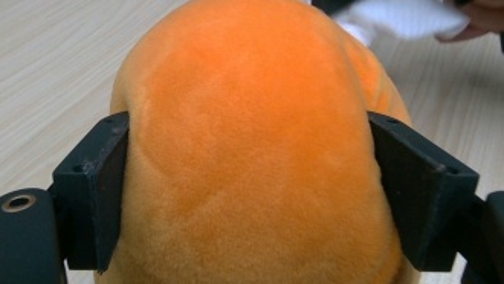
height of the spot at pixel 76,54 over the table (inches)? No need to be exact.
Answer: 0
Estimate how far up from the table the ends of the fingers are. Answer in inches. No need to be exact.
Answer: 3
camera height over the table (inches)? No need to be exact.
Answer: 6
